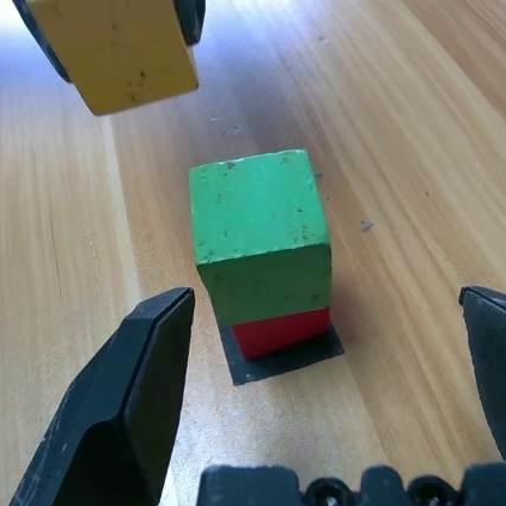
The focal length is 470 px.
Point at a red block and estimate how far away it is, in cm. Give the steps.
Pixel: (281, 331)
Edge pixels: (238, 344), (330, 321)
Apparent size = sqrt((330 - 238)^2 + (344 - 321)^2) = 95 px
Physical size ≈ 3.9 cm
Distance = focal length * physical size / apparent size = 470 * 3.9 / 95 = 19.3 cm
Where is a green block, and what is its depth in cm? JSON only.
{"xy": [262, 239], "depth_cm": 13.2}
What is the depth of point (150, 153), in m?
0.27
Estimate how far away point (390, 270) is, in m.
0.21
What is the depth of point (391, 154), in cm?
25.3
